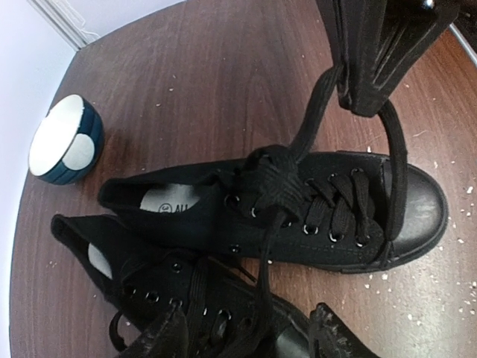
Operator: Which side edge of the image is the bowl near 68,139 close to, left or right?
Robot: Left.
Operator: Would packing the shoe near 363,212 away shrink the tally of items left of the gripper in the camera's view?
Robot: No.
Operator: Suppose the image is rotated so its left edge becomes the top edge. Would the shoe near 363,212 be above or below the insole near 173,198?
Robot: Below.
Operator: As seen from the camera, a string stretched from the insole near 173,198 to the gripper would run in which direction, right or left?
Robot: Right.
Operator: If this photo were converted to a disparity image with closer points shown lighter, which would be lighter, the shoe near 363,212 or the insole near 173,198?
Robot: The shoe.
